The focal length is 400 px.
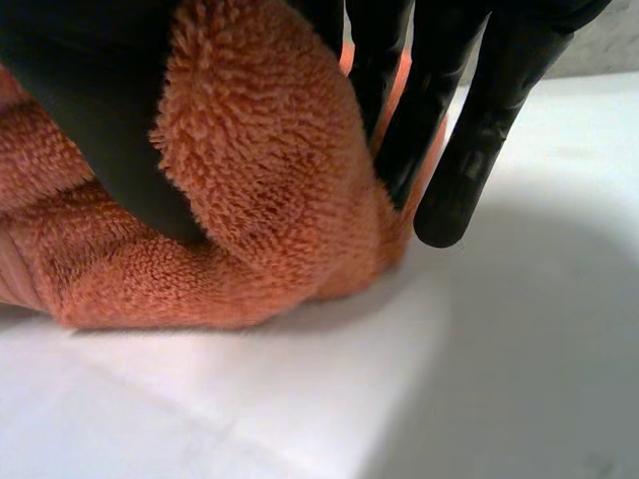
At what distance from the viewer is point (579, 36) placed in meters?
0.445

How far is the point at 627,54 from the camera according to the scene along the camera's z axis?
43.1cm

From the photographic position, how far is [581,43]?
0.446m

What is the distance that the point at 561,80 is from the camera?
1.445 ft

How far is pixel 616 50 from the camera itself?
434 millimetres
